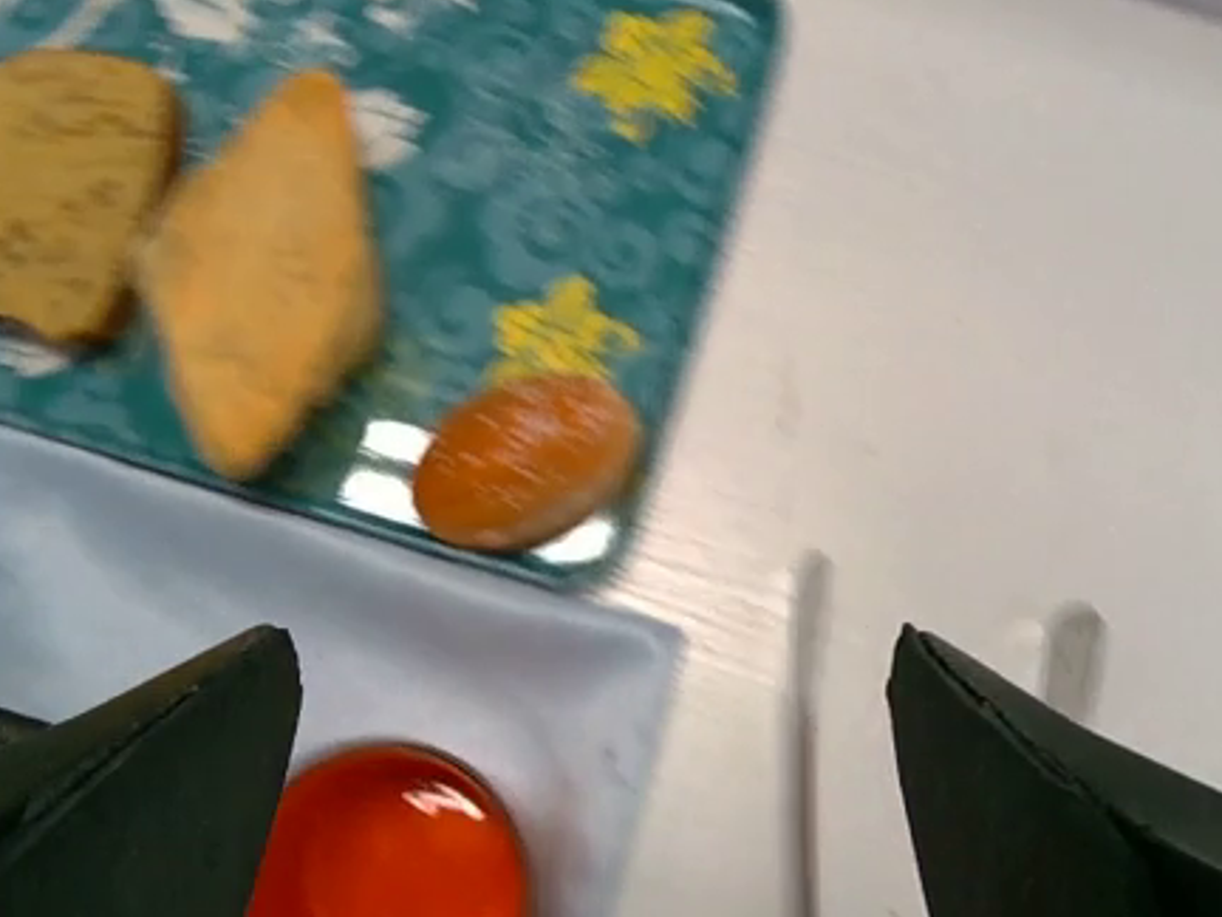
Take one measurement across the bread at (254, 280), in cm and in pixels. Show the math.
True span ≈ 7.9 cm
Edge pixels: (147, 307), (375, 250)
Span in pixels = √((375 − 147)² + (307 − 250)²) = 235 px
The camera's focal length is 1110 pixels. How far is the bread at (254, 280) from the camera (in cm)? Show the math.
Depth = focal length × true span / span in pixels = 1110 × 7.9 / 235 = 37.3 cm
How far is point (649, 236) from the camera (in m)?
0.437
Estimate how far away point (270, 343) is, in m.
0.368
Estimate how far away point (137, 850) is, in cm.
10.2
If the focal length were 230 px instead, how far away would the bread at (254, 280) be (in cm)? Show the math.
Depth = focal length × true span / span in pixels = 230 × 7.9 / 235 = 7.7 cm
